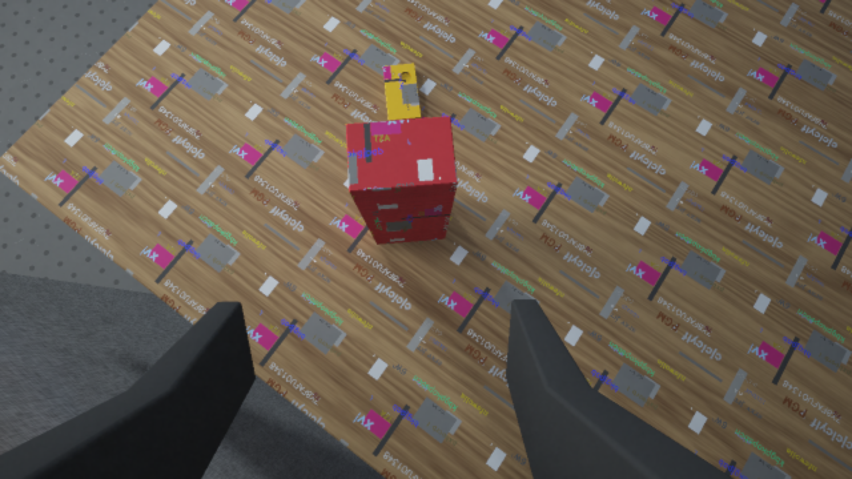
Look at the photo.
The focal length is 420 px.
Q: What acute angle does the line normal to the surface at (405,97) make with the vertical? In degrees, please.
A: about 0 degrees
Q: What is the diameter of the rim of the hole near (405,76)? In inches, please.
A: about 0.6 inches
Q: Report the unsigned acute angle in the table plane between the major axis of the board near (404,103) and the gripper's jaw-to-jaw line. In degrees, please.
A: about 84 degrees
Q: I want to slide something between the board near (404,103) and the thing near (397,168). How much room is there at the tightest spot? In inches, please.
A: about 3.8 inches
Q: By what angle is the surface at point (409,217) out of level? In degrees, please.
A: about 90 degrees
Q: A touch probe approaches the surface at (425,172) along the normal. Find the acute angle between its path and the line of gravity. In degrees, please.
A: about 0 degrees
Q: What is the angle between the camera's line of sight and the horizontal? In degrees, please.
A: about 78 degrees
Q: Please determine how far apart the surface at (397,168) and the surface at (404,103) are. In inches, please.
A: about 9.4 inches
